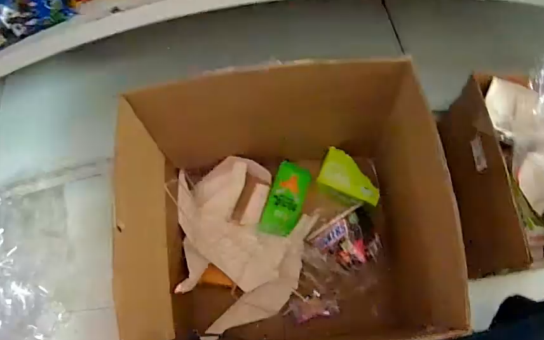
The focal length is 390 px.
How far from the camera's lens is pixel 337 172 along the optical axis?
2.996 ft

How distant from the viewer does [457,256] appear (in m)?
0.507

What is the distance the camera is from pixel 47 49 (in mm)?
553

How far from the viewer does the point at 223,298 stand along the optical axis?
0.853 m

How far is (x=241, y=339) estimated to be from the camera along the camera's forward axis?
82.6 centimetres

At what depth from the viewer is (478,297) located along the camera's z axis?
0.854m

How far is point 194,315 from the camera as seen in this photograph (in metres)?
0.835

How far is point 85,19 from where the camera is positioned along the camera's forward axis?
1.786ft

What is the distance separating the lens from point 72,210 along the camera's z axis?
3.443 feet
